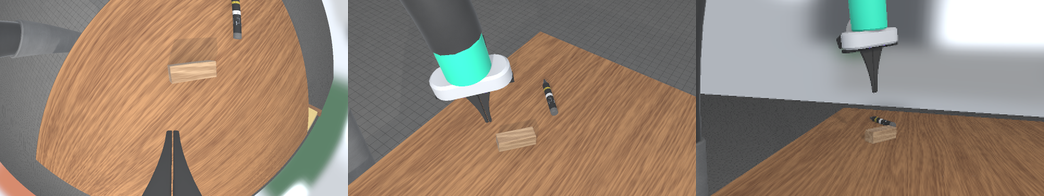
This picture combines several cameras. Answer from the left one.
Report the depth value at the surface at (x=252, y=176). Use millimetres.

around 439 mm

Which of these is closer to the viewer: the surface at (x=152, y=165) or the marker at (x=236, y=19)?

the marker at (x=236, y=19)

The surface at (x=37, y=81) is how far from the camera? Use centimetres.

around 68.0 cm

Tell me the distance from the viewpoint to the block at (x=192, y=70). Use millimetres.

around 196 mm

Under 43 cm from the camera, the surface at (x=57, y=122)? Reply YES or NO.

YES

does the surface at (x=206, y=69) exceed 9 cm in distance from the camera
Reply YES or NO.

YES

